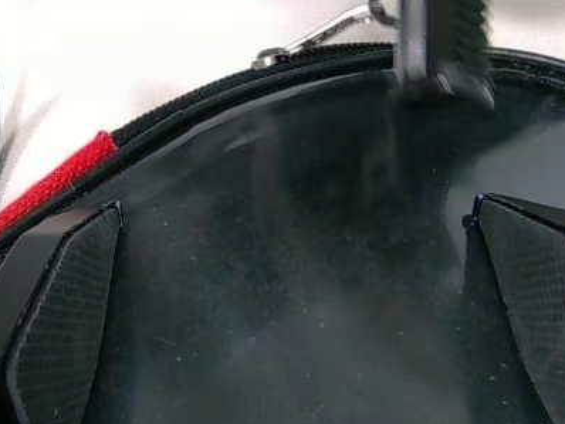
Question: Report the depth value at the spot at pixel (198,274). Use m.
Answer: 0.101 m.

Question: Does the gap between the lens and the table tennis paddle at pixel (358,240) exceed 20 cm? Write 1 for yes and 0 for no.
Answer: 0

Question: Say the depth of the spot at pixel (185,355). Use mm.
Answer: 94 mm.

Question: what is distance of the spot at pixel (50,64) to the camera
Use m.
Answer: 0.143 m.

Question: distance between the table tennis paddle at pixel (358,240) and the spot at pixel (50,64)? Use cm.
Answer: 9.5 cm.

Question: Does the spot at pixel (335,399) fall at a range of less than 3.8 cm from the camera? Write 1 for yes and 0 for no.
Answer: 0

